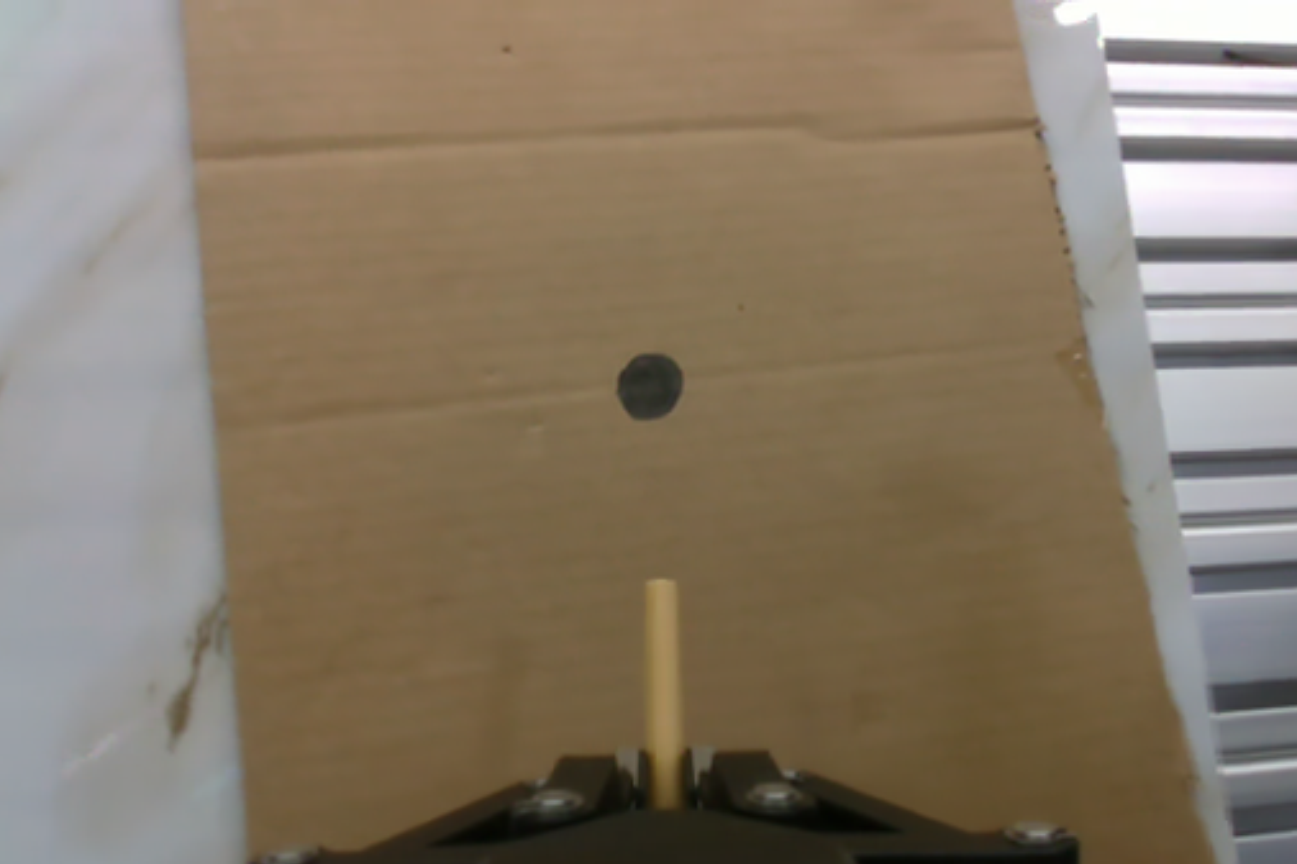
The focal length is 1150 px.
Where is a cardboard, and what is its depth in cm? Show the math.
Position in the image: (531, 191)
Edge pixels: (221, 461), (1113, 461)
Apparent size = 1113 − 221 = 892 px
Actual size ≈ 28.9 cm
Depth = focal length × actual size / apparent size = 1150 × 28.9 / 892 = 37.3 cm
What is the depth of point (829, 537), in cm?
37.1
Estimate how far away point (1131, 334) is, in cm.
41.2
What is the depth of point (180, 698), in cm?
33.6
